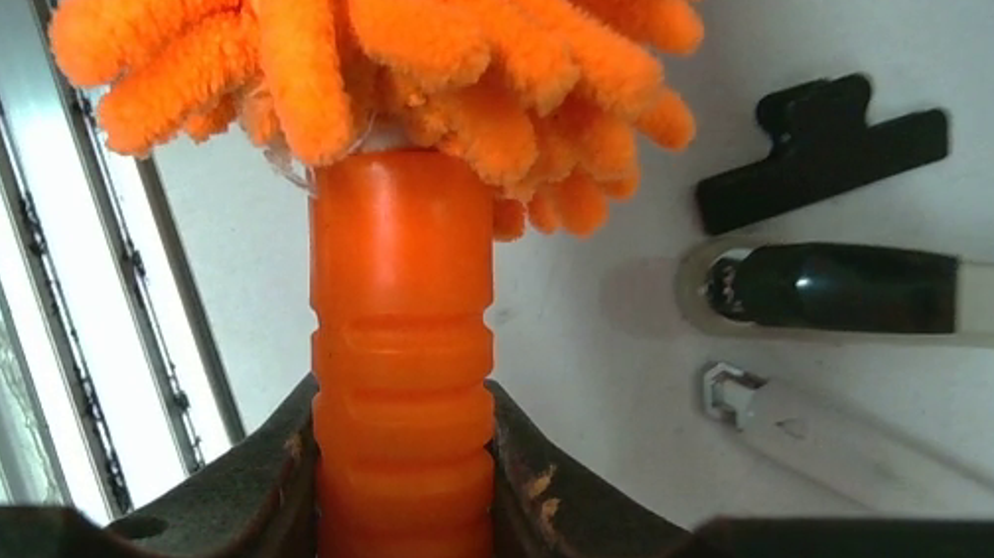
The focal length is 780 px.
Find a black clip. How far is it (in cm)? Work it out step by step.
Pixel: (825, 146)
Endpoints: (796, 87), (833, 195)
Size in pixels = sqrt((833 - 796)**2 + (195 - 87)**2) = 114 px
Real size ~ 4.3 cm
Depth = focal length * real size / size in pixels = 780 * 4.3 / 114 = 29.4 cm
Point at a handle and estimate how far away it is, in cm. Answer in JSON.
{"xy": [401, 219], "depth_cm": 10.4}
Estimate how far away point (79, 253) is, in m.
0.279
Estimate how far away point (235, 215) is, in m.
0.283
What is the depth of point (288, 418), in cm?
11.6
